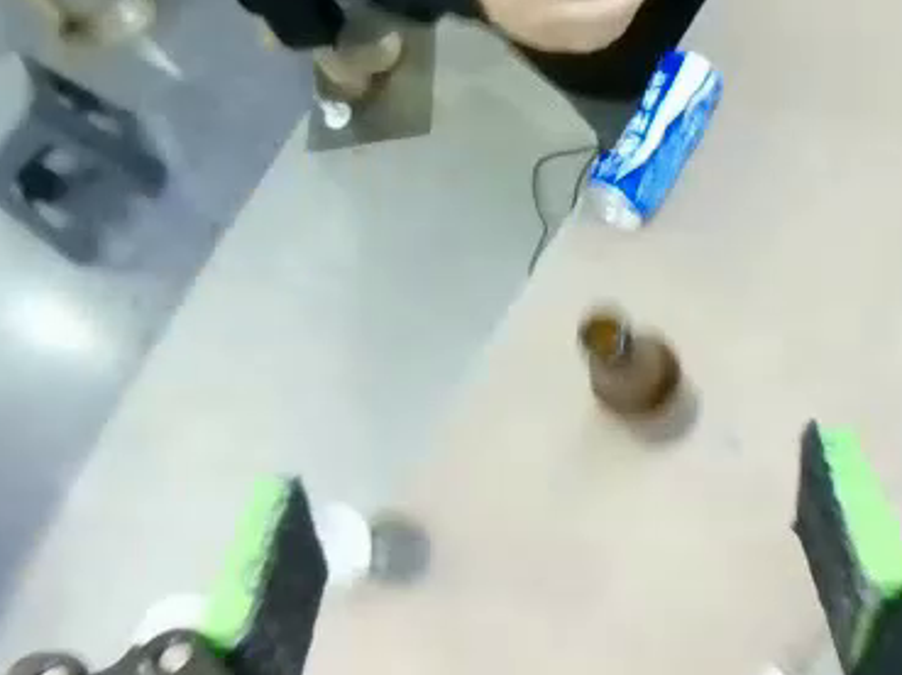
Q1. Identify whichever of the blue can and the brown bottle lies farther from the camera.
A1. the blue can

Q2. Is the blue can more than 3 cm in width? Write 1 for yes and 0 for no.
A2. 1

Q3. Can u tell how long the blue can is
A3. roughly 13.7 cm

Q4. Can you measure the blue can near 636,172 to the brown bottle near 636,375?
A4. roughly 19.0 cm

